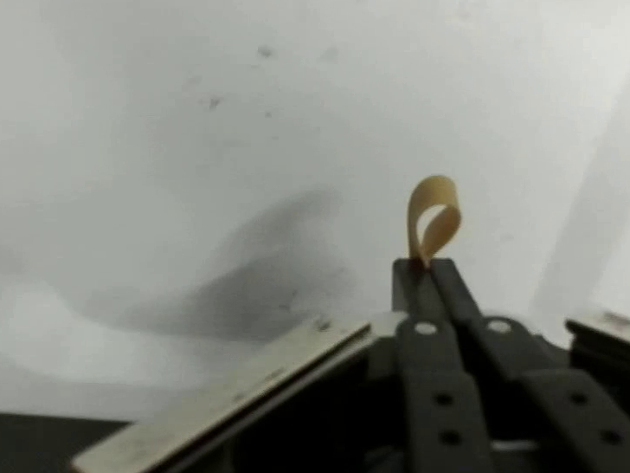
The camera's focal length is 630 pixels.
Question: Need depth of the surface at (272, 74) from the camera.
Answer: 7.8 in

Question: Need depth of the surface at (309, 139) from the camera.
Answer: 8.3 in

Question: Need depth of the surface at (258, 82) from the camera.
Answer: 7.9 in

Question: Need depth of the surface at (221, 204) from the camera.
Answer: 8.6 in

Question: Need depth of the surface at (504, 134) from the camera.
Answer: 8.5 in

Question: Need depth of the surface at (383, 289) from the camera.
Answer: 9.5 in

Question: At what distance from the camera does the surface at (256, 307) appear?
Answer: 9.4 in

